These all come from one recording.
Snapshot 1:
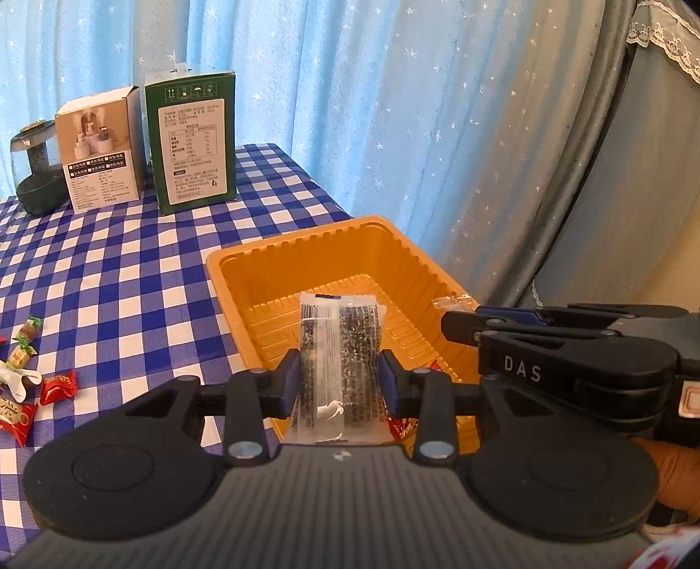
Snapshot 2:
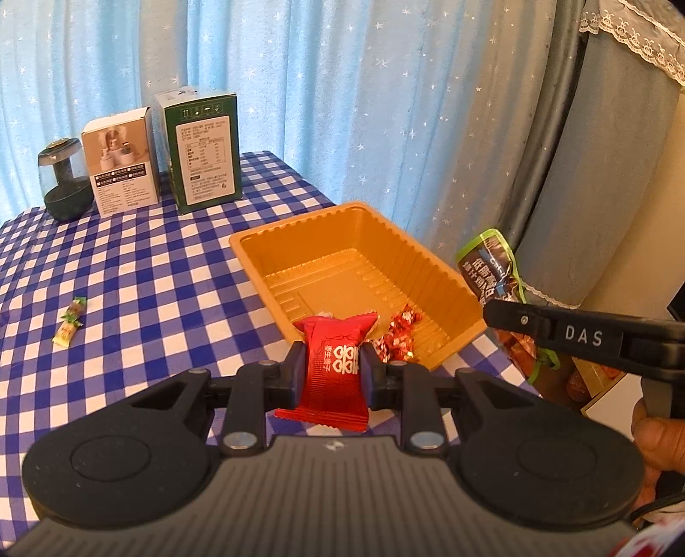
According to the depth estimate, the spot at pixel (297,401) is four inches from the camera.
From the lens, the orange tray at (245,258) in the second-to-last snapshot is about twelve inches away.
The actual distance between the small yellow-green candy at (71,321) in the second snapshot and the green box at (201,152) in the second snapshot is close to fourteen inches.
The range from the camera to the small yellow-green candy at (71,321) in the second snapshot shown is twelve inches.
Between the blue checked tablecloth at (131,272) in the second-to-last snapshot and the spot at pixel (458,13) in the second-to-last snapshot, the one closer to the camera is the blue checked tablecloth at (131,272) in the second-to-last snapshot.
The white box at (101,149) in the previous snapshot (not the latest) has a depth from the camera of fifteen inches.
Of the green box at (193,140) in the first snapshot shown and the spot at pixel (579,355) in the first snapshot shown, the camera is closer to the spot at pixel (579,355) in the first snapshot shown.
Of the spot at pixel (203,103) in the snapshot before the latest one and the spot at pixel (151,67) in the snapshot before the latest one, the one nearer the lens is the spot at pixel (203,103) in the snapshot before the latest one.
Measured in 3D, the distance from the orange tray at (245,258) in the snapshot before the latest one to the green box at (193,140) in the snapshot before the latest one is nine inches.
